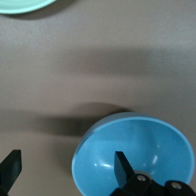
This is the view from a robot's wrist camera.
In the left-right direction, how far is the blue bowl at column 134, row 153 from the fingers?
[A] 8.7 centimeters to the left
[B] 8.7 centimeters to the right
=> [B]
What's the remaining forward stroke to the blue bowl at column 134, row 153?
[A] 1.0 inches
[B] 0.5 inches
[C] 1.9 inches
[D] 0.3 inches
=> [C]
